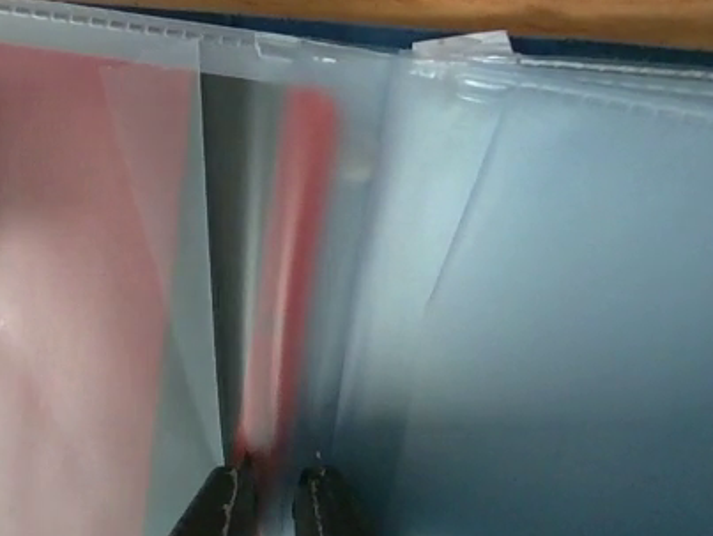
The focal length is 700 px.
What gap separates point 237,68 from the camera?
89 mm

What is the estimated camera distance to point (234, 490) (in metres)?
0.084

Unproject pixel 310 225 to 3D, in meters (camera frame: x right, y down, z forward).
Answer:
(-0.006, -0.005, 0.090)

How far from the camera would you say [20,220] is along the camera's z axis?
0.094 m

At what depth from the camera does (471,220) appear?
81 millimetres

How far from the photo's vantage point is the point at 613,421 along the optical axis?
7.6 cm

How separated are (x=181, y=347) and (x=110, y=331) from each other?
0.42 inches

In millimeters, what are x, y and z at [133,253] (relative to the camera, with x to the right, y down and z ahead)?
(-31, -2, 95)

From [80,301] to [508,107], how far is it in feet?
0.206

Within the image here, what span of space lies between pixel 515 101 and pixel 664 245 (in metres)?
0.021

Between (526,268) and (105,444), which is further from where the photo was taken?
(105,444)

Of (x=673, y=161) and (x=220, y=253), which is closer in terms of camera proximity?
(x=673, y=161)

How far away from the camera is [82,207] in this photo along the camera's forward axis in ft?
0.307

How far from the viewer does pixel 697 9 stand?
68mm

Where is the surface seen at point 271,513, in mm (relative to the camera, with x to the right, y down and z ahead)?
(-12, 34, 95)

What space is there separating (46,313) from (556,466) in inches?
2.77

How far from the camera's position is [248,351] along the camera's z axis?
0.095 metres

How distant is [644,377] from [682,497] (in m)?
0.013

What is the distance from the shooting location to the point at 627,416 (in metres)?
0.076

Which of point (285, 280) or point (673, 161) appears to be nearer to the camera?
point (673, 161)

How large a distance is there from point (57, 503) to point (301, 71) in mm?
74
